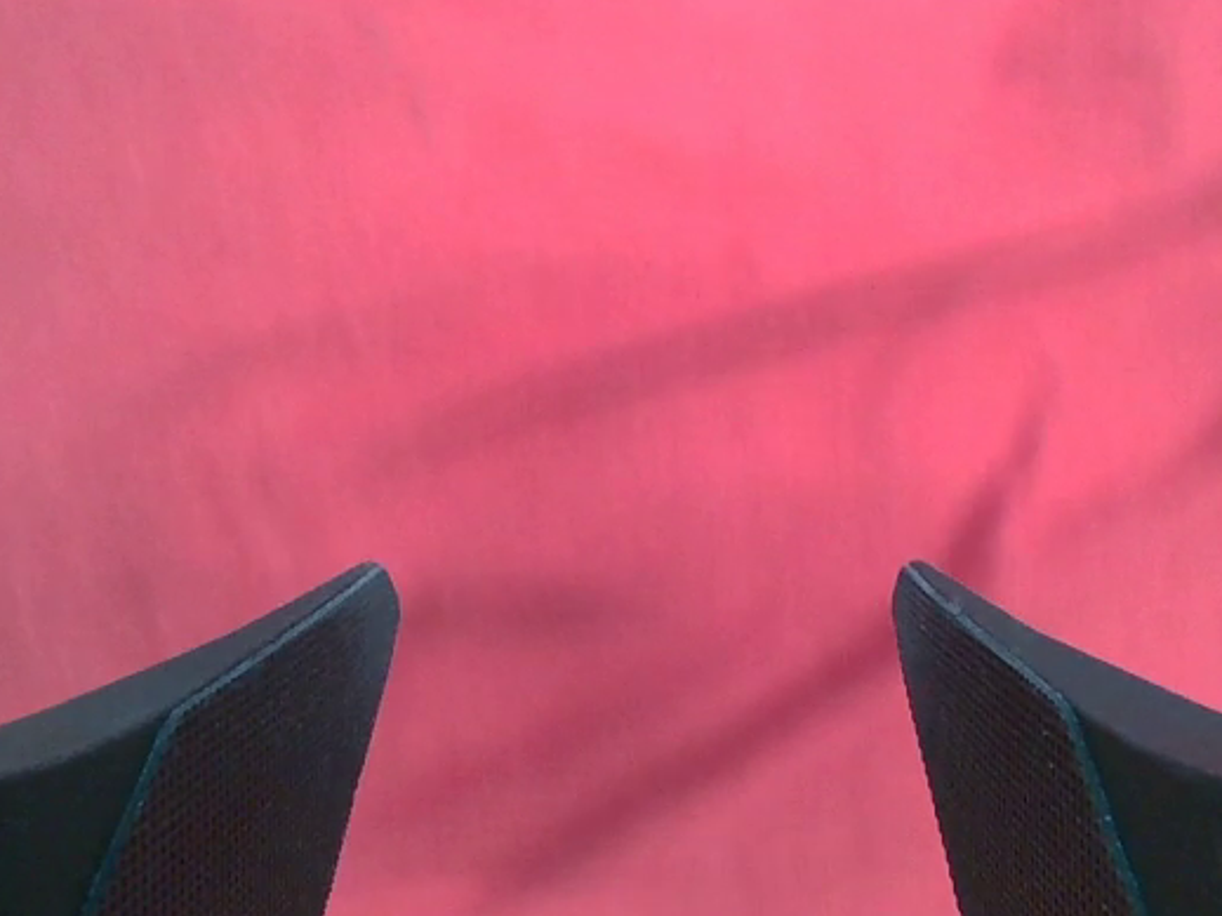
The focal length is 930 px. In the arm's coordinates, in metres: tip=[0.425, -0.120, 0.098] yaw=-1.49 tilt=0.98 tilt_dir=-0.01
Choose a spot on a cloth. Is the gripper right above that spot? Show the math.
Cloth: at (641, 271)
Going straight down, the gripper lands at: (609, 578)
Error right in the picture ≈ 0.007 m
Error up in the picture ≈ 0.078 m
Picture right, in the arm's axes = (cos(yaw), sin(yaw)) = (cos(-1.49), sin(-1.49)) = (0.081, -0.997)
Picture up, in the arm's axes = (-sin(yaw), cos(yaw)) = (0.997, 0.081)
Move = error right * picture right + error up * picture up = 0.007 * (0.081, -0.997) + 0.078 * (0.997, 0.081) = (0.078, -0.001) m
New position = tip + move = (0.425, -0.120) + (0.078, -0.001) = (0.503, -0.121) m
Distance to move = sqrt(0.078^2 + (-0.001)^2) = 0.078 m
Lined up (within 0.02 m)? 0.078 >= 0.02, so no
